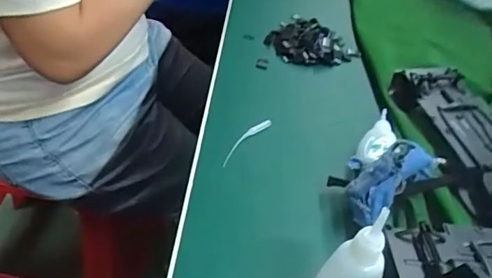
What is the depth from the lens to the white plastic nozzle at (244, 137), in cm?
38.5
